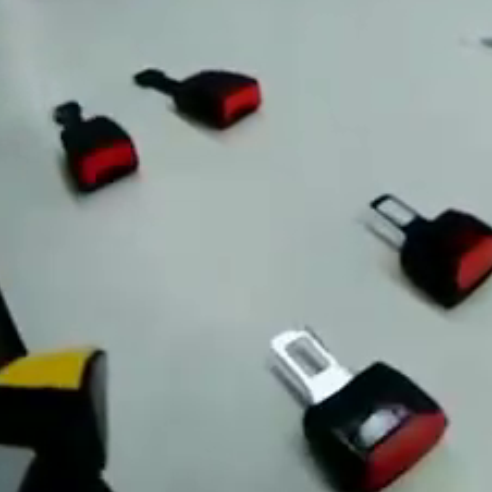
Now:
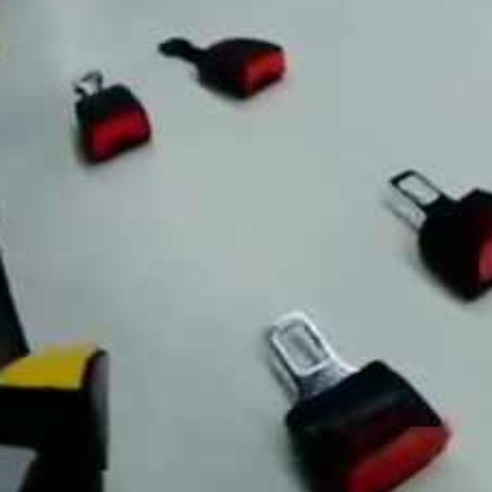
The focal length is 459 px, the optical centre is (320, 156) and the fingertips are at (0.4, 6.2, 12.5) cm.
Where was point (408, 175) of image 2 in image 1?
[385, 198]
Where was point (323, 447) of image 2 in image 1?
[338, 443]
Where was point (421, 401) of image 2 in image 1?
[422, 394]
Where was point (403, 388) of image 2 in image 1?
[405, 384]
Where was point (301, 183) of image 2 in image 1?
[285, 209]
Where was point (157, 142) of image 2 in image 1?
[144, 171]
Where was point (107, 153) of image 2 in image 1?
[96, 182]
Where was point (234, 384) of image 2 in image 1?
[243, 394]
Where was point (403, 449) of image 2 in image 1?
[409, 438]
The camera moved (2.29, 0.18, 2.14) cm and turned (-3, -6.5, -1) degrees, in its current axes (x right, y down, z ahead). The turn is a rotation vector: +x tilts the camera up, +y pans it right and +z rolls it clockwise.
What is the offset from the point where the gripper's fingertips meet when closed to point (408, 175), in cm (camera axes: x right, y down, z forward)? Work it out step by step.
Match in image 1: (385, 198)
Lens distortion: small
Without the rotation = (385, 198) rotated by (3, 6.5, 1) degrees = (438, 176)
Shift in x = 438 - 408 = 30 px
Pixels from centre = 438 - 320 = 118 px
Depth = (focal length × move right - pixels from centre × move ahead) / shift = (459 × 2.29 - 118 × 2.14) / 30 = (1051.11 - 252.52) / 30 = 798.59 / 30 = 26.6 cm
Right of the camera = (x - centre x) × depth / focal length = (408 - 320) × 26.6 / 459 = 5.1 cm
Down from the camera = (y - centre y) × depth / focal length = (175 - 156) × 26.6 / 459 = 1.1 cm
From the fingertips = (right, down, depth) - fingertips = (5.1, 1.1, 26.6) - (0.4, 6.2, 12.5) = (4.7, -5.1, 14.1) cm
If I closed now, would that point be between the fingertips? no
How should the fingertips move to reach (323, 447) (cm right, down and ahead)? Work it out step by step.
Match in image 1: (338, 443)
Lens distortion: large, but it mostly cancels out here
Without the rotation = (338, 443) rotated by (3, 6.5, 1) degrees = (385, 414)
Shift in x = 385 - 323 = 62 px
Pixels from centre = 385 - 320 = 65 px
Depth = (focal length × move right - pixels from centre × move ahead) / shift = (459 × 2.29 - 65 × 2.14) / 62 = (1051.11 - 139.1) / 62 = 912.01 / 62 = 14.7 cm
Right of the camera ≈ 0.1 cm
Down from the camera ≈ 10.9 cm
From the fingertips = (right, down, depth) - fingertips = (0.1, 10.9, 14.7) - (0.4, 6.2, 12.5) = (-0.3, 4.7, 2.2) cm
If I closed now, would that point be between the fingertips? no
